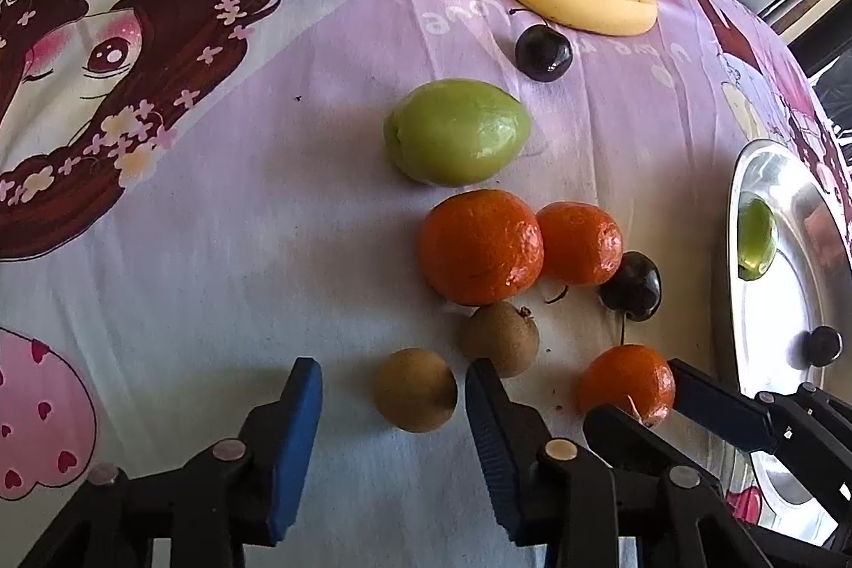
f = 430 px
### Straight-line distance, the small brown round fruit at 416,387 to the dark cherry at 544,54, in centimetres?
They're about 16cm apart.

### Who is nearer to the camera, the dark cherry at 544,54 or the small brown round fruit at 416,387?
The small brown round fruit is in front.

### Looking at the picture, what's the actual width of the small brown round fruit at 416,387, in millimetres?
Best guess: 25mm.

